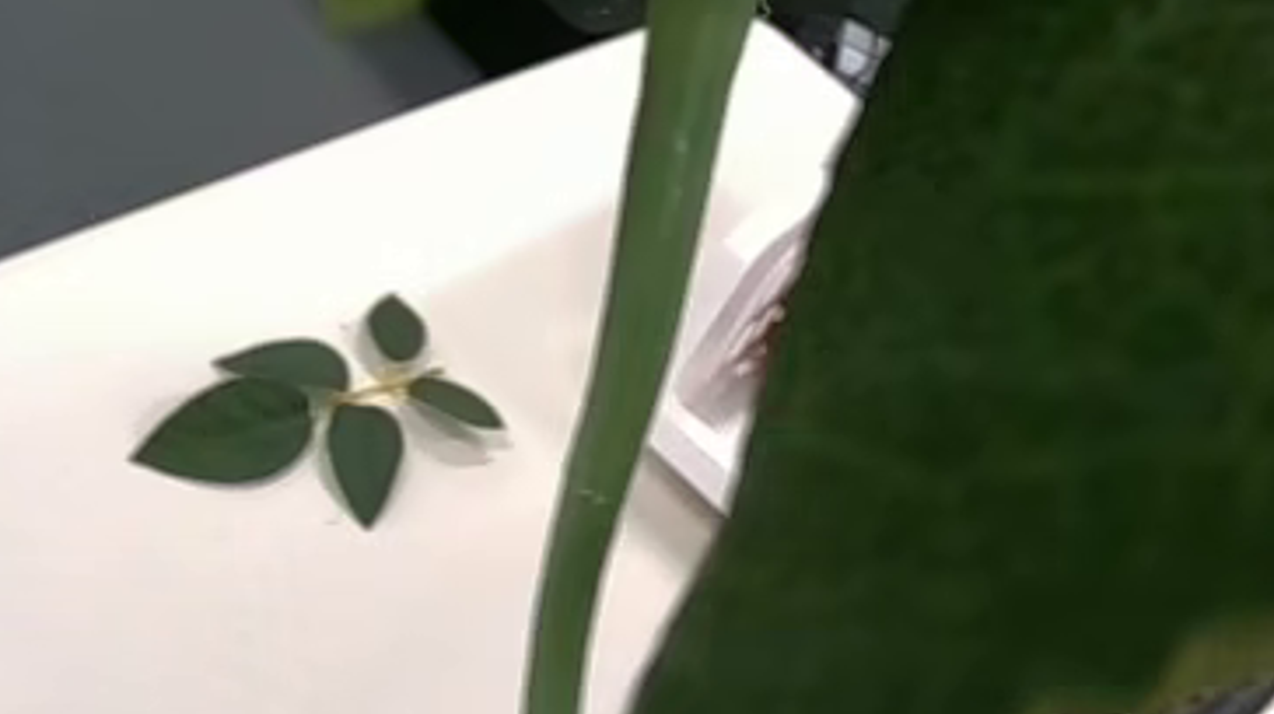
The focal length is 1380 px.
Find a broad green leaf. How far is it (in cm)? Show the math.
Pixel: (239, 428)
Edges: (159, 430), (309, 430)
Apparent span = 309 - 159 = 150 px
Actual span ≈ 6.2 cm
Depth = focal length × actual span / apparent span = 1380 × 6.2 / 150 = 57.0 cm
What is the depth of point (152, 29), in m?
1.963
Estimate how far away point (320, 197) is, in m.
0.678
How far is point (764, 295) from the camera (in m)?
0.645
